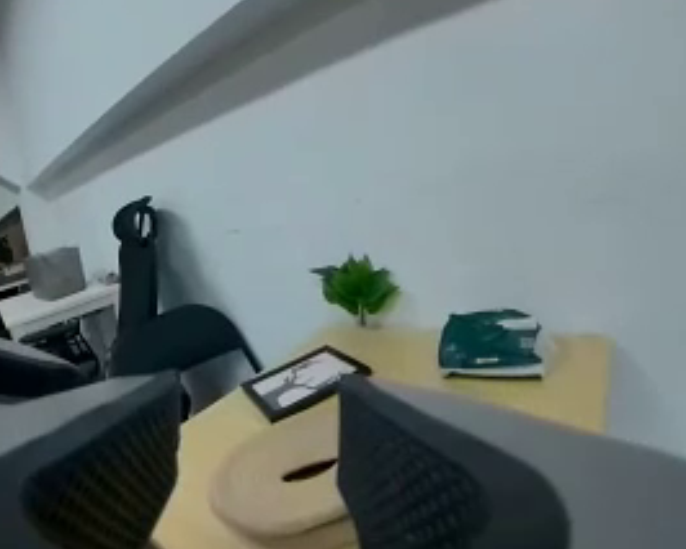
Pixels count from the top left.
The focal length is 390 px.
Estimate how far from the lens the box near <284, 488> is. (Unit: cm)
43.3 cm

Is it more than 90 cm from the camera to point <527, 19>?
no

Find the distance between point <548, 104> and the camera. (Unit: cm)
58.3 cm

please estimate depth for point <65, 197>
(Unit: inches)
80.4 in

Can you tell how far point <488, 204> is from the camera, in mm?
702 mm

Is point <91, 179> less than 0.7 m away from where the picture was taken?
no

